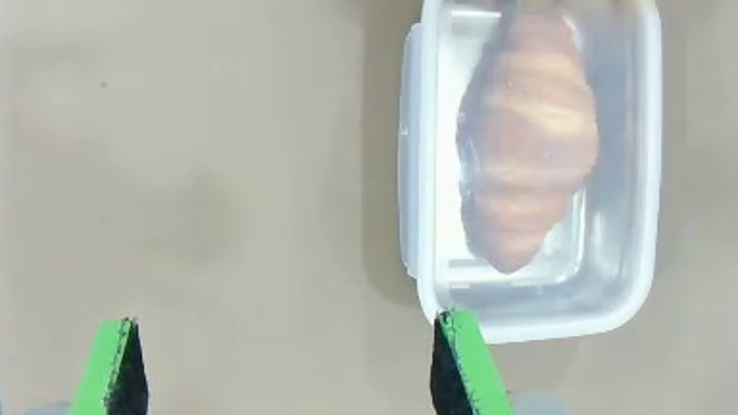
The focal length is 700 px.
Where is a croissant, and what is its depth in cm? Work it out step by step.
Pixel: (527, 122)
Edges: (458, 144), (596, 144)
Apparent size = 596 - 458 = 138 px
Real size ≈ 7.6 cm
Distance = focal length · real size / apparent size = 700 · 7.6 / 138 = 38.6 cm
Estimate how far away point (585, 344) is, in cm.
41.0
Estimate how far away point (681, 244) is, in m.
0.413
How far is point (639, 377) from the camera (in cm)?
41.8
